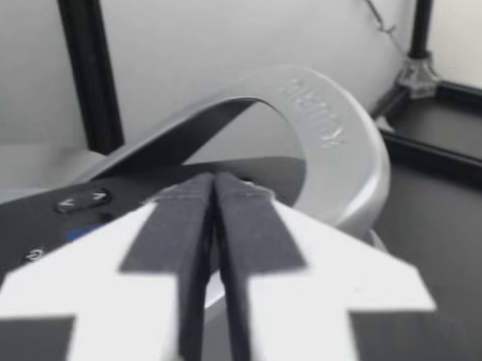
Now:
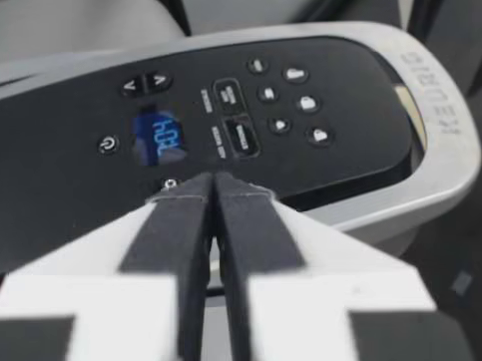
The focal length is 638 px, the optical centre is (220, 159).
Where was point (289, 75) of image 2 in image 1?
hidden
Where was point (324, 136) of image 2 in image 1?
hidden
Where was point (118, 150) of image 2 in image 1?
hidden
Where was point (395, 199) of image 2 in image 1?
hidden
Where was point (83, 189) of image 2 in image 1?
hidden
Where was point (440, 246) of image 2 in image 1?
out of view
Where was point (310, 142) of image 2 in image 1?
hidden
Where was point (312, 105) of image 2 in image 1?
hidden
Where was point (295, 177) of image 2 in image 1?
hidden
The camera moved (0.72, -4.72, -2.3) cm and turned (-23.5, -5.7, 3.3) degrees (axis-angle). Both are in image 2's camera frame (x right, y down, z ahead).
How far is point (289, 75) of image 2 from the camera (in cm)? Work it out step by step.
Match in image 1: hidden, so can't triangulate
Depth ≈ 25.3 cm
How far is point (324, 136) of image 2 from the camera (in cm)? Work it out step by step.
Match in image 1: hidden, so can't triangulate
Depth ≈ 23.8 cm
